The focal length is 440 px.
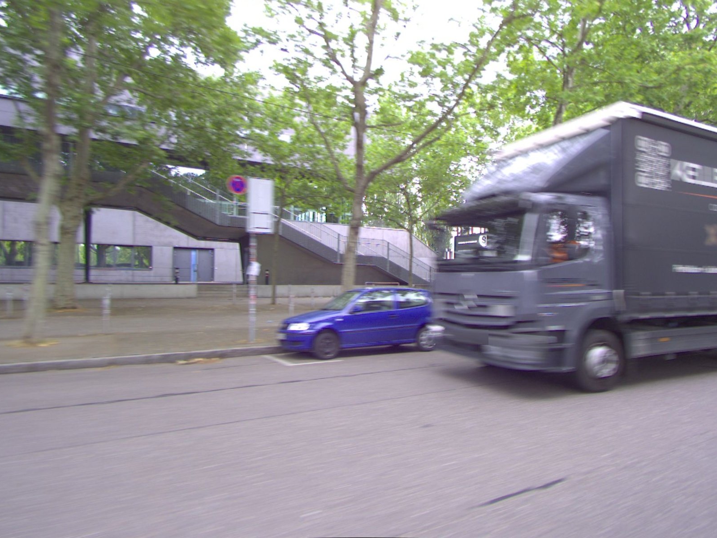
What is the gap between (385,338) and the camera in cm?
940

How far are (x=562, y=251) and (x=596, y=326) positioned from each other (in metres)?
1.13

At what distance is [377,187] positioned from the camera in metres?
22.4

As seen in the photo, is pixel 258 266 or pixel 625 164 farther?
pixel 258 266

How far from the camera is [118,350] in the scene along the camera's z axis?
8800 mm

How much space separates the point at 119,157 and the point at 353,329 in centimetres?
1563

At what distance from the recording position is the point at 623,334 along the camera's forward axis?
6153 mm

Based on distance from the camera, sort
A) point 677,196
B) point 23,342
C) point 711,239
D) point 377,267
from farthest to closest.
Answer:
point 377,267
point 23,342
point 711,239
point 677,196

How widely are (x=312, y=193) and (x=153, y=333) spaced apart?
10.3 m

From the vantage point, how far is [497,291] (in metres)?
6.46

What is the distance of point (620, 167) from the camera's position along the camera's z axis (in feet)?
20.6

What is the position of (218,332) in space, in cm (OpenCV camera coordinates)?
(-348, 152, 1105)

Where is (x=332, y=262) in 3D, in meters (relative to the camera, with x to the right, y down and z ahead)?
(-1.72, -0.39, 28.84)

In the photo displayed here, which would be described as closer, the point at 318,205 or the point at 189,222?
the point at 318,205

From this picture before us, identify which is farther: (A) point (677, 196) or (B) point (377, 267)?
(B) point (377, 267)

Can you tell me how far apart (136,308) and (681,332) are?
16.0m

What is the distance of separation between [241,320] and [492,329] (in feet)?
29.2

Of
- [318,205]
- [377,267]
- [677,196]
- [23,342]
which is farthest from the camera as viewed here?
[377,267]

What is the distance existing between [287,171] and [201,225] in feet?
28.7

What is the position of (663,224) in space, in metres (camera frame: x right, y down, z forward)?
(4.47, -0.62, 6.39)

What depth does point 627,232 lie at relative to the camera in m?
6.27

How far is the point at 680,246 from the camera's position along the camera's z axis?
257 inches

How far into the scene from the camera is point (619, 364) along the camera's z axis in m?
6.08
